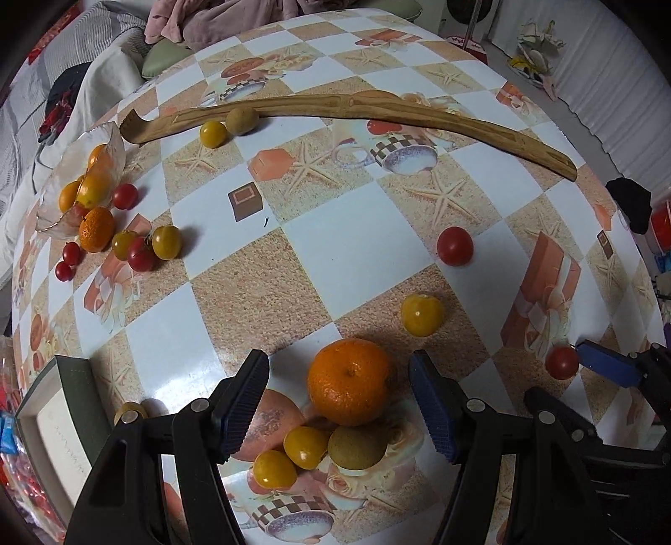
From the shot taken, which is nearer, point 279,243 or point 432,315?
point 432,315

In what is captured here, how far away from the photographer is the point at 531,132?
0.563 ft

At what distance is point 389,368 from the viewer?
10.1cm

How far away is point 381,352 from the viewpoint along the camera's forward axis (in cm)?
10.4

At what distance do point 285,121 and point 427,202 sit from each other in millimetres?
126

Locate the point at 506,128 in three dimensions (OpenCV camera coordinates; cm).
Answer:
(14.9, -14.0, 16.1)

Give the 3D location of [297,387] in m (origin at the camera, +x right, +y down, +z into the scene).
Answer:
(-0.021, 0.052, 0.124)

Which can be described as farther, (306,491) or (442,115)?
(442,115)

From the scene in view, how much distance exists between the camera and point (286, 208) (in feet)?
0.492

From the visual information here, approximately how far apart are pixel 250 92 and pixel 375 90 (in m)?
0.119

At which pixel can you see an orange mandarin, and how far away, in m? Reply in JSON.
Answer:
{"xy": [350, 380], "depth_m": 0.096}

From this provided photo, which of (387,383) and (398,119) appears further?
(398,119)

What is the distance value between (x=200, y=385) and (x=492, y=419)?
14.2 centimetres

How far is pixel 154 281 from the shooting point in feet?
0.462

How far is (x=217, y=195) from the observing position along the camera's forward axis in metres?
0.155

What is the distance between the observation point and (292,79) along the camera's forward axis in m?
0.190

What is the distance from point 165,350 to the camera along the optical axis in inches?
5.09

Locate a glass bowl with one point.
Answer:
(63, 218)

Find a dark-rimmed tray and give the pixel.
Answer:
[59, 419]

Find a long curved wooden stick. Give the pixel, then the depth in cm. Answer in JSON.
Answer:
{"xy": [357, 107], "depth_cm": 16.3}

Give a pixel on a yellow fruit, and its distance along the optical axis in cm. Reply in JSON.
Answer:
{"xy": [422, 315], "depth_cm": 11.5}

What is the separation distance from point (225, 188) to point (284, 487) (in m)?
0.184
